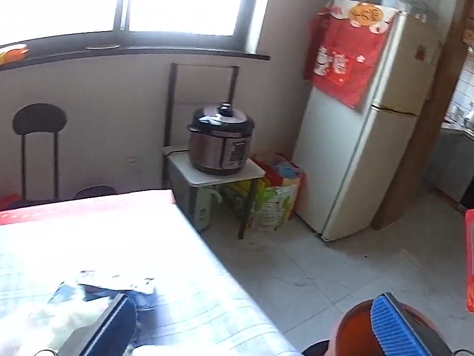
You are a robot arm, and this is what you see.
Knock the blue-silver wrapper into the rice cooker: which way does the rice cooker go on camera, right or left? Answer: Right
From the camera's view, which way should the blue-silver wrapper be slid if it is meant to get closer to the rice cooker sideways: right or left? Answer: Right
